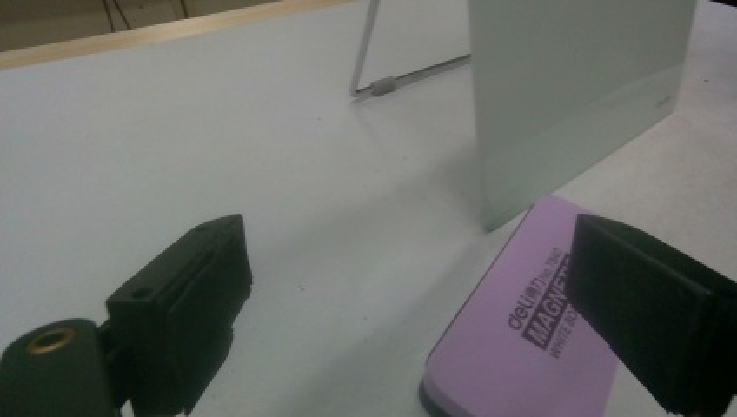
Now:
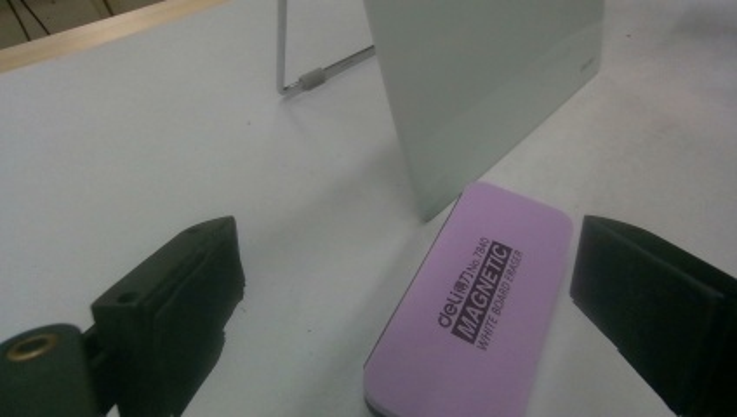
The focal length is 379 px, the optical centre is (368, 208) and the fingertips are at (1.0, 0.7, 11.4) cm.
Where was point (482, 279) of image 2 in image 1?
[555, 288]
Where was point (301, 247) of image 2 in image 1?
[359, 242]
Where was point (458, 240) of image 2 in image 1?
[528, 248]
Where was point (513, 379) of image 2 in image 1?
[587, 392]
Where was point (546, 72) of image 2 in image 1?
[624, 102]
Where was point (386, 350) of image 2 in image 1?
[453, 343]
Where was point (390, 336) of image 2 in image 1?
[457, 330]
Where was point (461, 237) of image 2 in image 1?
[532, 245]
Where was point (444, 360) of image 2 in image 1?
[513, 362]
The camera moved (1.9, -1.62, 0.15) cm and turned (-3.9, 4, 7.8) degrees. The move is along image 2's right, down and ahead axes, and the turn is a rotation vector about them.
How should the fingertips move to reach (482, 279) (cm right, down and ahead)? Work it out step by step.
In image 1: (555, 288)
Lens distortion: small
With the camera's turn undone = (555, 288) rotated by (3.9, -4, -7.8) degrees = (529, 236)
Shift in x = 529 - 482 = 47 px
Pixels from centre = 529 - 368 = 161 px
Depth = (focal length × move right - pixels from centre × move ahead) / shift = (379 × 1.9 - 161 × 0.15) / 47 = (720.1 - 24.15) / 47 = 695.95 / 47 = 14.8 cm
Right of the camera = (x - centre x) × depth / focal length = (482 - 368) × 14.8 / 379 = 4.5 cm
Down from the camera = (y - centre y) × depth / focal length = (279 - 208) × 14.8 / 379 = 2.8 cm
Offset = (right, down, depth) - fingertips = (4.5, 2.8, 14.8) - (1.0, 0.7, 11.4) = (3.5, 2.1, 3.4) cm
Between the fingers? no
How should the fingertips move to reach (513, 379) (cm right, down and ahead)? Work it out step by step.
In image 1: (587, 392)
Lens distortion: small
With the camera's turn undone = (587, 392) rotated by (3.9, -4, -7.8) degrees = (567, 328)
Shift in x = 567 - 513 = 54 px
Pixels from centre = 567 - 368 = 199 px
Depth = (focal length × move right - pixels from centre × move ahead) / shift = (379 × 1.9 - 199 × 0.15) / 54 = (720.1 - 29.85) / 54 = 690.25 / 54 = 12.8 cm
Right of the camera = (x - centre x) × depth / focal length = (513 - 368) × 12.8 / 379 = 4.9 cm
Down from the camera = (y - centre y) × depth / focal length = (379 - 208) × 12.8 / 379 = 5.8 cm
Offset = (right, down, depth) - fingertips = (4.9, 5.8, 12.8) - (1.0, 0.7, 11.4) = (3.9, 5.1, 1.4) cm
Between the fingers? no
